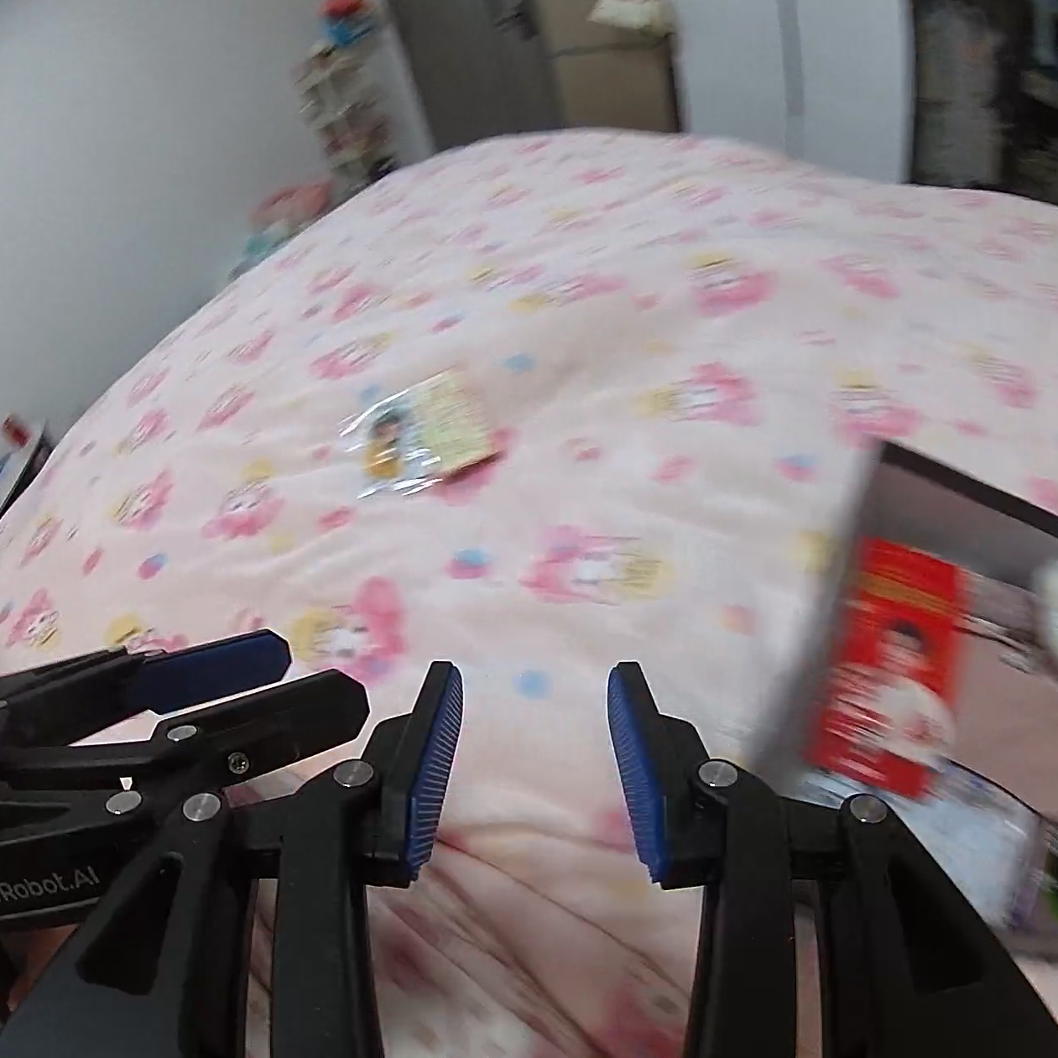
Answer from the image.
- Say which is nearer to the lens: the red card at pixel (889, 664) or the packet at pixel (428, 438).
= red card
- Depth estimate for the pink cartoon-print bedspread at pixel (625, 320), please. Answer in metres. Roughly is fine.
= 0.45
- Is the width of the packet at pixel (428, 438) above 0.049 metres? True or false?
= True
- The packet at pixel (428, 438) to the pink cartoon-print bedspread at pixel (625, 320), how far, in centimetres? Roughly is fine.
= 21
